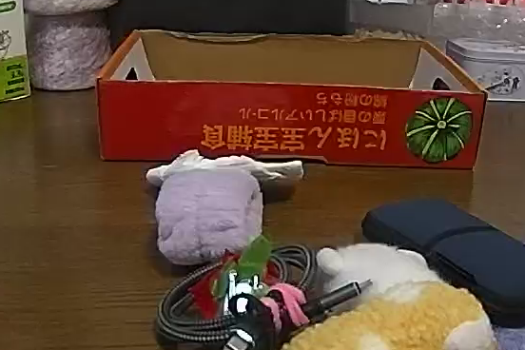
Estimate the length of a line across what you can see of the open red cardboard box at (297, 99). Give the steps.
Actual span ≈ 32.3 cm
Opposite edges: (96, 93), (484, 105)
Span in pixels = √((484 - 96)² + (105 - 93)²) = 388 px
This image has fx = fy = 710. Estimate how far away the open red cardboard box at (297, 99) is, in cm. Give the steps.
Depth = focal length × actual span / span in pixels = 710 × 32.3 / 388 = 59.1 cm
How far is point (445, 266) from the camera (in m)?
0.395
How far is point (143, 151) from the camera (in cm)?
58.3
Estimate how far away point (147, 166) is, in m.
0.581
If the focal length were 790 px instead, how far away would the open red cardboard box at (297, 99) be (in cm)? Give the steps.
Depth = focal length × actual span / span in pixels = 790 × 32.3 / 388 = 65.8 cm
